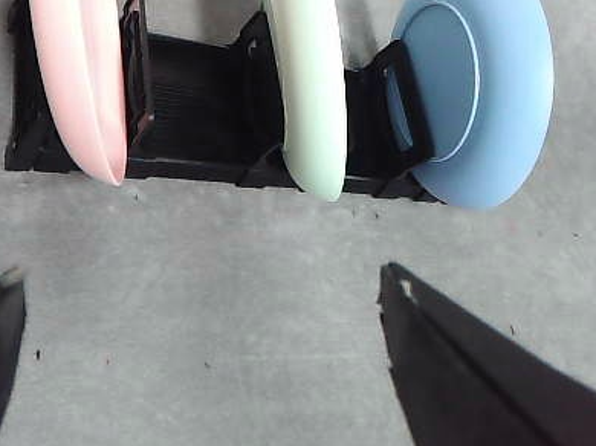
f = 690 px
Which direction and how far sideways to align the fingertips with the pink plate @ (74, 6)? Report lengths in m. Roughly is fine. Left by 0.06 m.
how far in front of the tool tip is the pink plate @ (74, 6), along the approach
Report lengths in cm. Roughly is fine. 21 cm.
